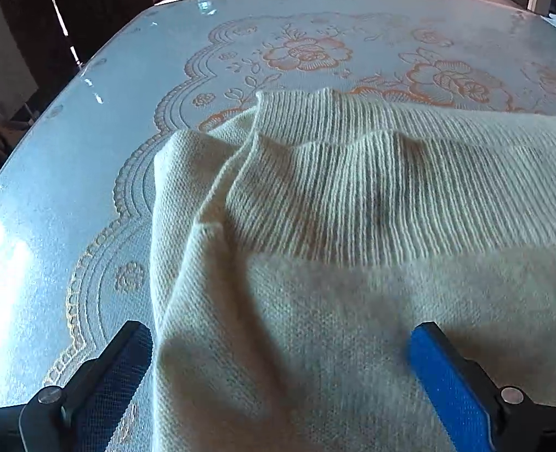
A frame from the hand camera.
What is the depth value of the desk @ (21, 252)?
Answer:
Along the camera's viewing axis, the desk @ (21, 252) is 20cm out.
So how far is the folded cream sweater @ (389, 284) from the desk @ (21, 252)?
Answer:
The segment joining the folded cream sweater @ (389, 284) and the desk @ (21, 252) has a length of 25cm.
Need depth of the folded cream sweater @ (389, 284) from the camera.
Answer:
From the viewpoint of this photo, the folded cream sweater @ (389, 284) is 13cm away.
